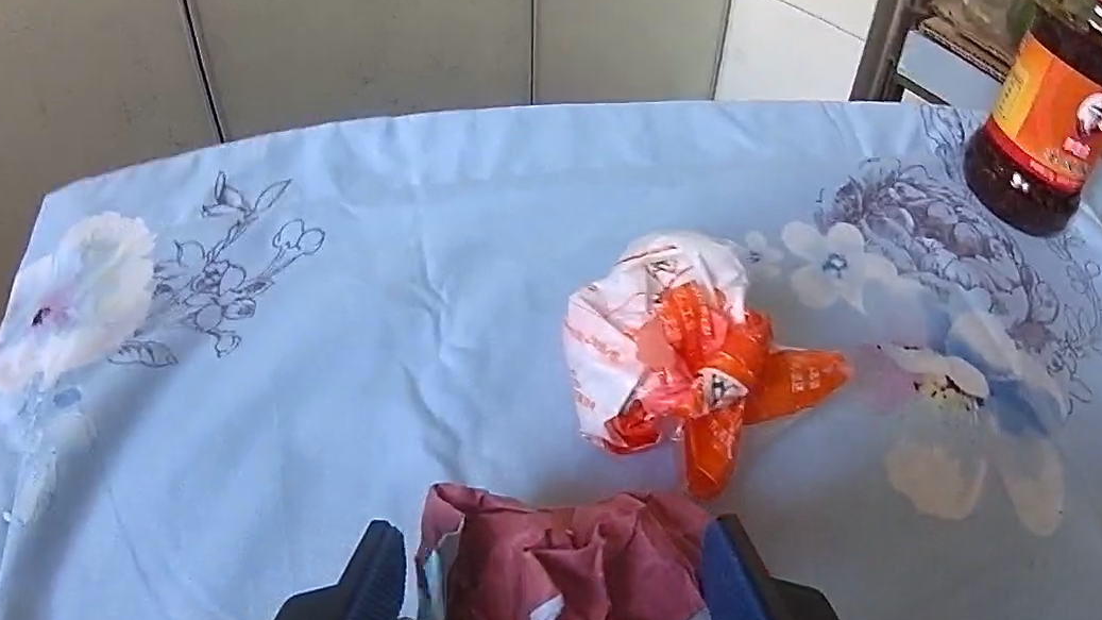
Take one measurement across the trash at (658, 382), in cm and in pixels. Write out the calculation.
Actual size ≈ 4.9 cm
Opposite edges: (593, 440), (746, 306)
Apparent size = √((746 - 593)² + (440 - 306)²) = 203 px
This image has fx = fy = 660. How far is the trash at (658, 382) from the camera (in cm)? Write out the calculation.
Depth = focal length · actual size / apparent size = 660 · 4.9 / 203 = 15.9 cm
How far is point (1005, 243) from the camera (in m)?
0.248
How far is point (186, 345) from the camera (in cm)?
19.0
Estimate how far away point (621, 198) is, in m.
0.239
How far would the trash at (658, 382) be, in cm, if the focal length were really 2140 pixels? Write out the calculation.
Depth = focal length · actual size / apparent size = 2140 · 4.9 / 203 = 51.7 cm
